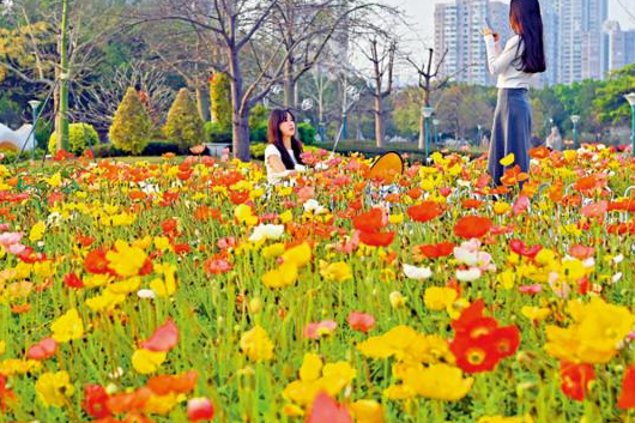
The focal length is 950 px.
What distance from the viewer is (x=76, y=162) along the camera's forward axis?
374 inches

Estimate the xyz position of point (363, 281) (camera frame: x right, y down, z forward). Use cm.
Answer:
(18, 26, 363)

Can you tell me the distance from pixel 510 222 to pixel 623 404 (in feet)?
10.0

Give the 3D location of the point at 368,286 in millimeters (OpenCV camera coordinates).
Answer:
(158, 233, 2953)

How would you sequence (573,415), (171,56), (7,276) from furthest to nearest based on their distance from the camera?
(171,56) → (7,276) → (573,415)

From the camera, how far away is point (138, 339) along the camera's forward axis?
292cm

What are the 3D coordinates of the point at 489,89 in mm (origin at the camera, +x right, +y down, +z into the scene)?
(13243, -9413, 73135)

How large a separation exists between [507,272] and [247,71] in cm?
3253

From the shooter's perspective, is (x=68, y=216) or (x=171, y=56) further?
(x=171, y=56)

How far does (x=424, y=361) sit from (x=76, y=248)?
241 centimetres

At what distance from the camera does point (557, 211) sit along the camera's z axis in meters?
4.57

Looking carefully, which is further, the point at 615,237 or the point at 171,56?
the point at 171,56

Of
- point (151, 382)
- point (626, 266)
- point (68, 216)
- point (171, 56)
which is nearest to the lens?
point (151, 382)

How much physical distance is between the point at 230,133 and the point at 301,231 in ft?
77.6

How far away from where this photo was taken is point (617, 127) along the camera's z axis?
6580cm

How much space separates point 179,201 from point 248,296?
3.19 meters

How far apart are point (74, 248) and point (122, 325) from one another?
663 millimetres

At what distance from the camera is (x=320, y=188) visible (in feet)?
20.3

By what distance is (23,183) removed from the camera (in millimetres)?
7739

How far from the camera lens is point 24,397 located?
280 centimetres

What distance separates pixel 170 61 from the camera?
87.5 ft

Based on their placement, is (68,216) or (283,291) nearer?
(283,291)

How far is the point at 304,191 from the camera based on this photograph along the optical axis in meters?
3.76
